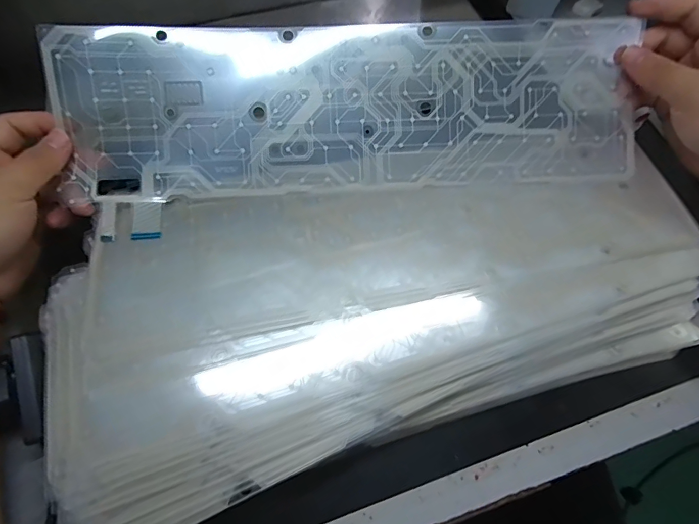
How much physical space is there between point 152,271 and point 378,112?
0.199 metres

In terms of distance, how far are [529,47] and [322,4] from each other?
0.829ft

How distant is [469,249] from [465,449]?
0.459 feet

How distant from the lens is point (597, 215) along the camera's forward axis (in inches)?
11.60

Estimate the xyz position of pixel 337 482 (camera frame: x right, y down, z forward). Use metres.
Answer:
(-0.008, 0.149, 0.273)

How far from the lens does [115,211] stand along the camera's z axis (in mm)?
298

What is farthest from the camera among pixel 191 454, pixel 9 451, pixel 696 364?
pixel 696 364

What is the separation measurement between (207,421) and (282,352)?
57 millimetres

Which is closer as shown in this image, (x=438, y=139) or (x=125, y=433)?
(x=125, y=433)

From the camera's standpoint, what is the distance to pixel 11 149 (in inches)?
11.26

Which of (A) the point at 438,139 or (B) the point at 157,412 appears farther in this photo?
(A) the point at 438,139

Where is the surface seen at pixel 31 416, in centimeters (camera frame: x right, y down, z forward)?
(-19.8, 9.6, 25.8)

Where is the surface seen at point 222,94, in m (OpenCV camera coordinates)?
(-0.094, -0.125, 0.297)

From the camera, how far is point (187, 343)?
0.851 ft

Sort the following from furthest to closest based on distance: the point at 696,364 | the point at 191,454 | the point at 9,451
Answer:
the point at 696,364 > the point at 9,451 > the point at 191,454

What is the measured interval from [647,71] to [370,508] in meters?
0.361

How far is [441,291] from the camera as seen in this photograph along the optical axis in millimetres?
272

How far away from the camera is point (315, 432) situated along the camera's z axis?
0.803 ft

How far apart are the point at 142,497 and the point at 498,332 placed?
232mm

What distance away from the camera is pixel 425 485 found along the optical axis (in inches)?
10.59

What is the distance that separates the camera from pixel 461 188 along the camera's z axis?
0.303 m

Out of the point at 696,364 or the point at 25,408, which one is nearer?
the point at 25,408

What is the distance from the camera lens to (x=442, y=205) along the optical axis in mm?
299
